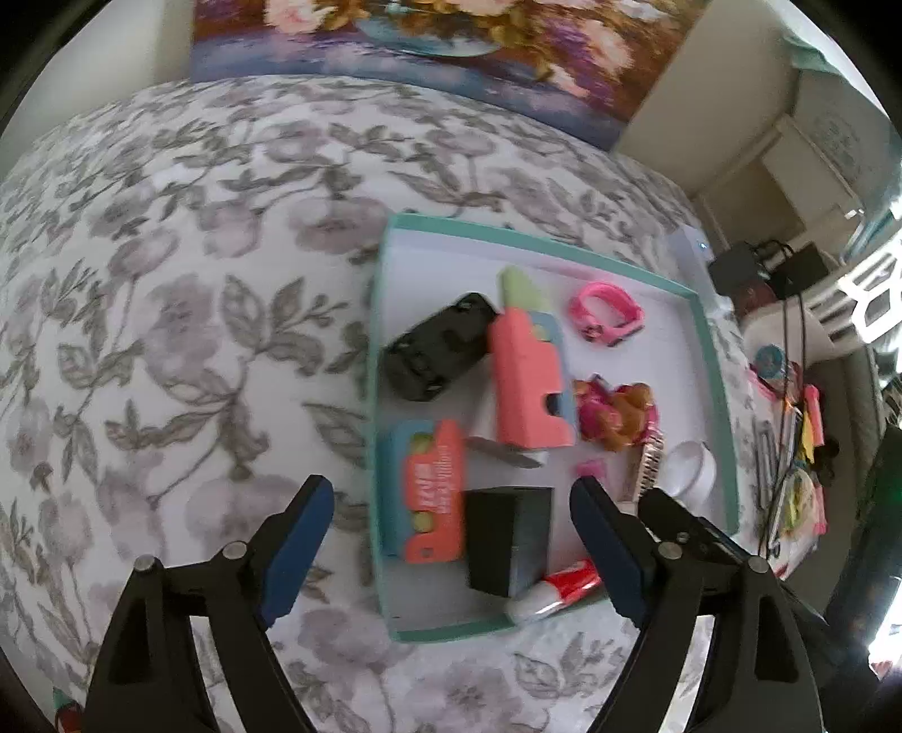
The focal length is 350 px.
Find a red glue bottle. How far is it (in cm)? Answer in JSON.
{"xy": [556, 592], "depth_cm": 14.6}
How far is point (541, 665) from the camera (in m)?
0.161
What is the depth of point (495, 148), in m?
0.284
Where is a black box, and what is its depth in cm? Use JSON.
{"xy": [508, 542], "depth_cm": 14.1}
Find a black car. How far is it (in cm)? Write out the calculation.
Pixel: (437, 347)
Edge pixels: (417, 324), (461, 377)
Apparent size = sqrt((461 - 417)^2 + (377 - 324)^2) = 69 px
Real size ≈ 3.6 cm
Depth = focal length * real size / apparent size = 350 * 3.6 / 69 = 18.3 cm
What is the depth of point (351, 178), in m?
0.223
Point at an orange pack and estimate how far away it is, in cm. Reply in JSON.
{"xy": [434, 491], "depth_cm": 15.6}
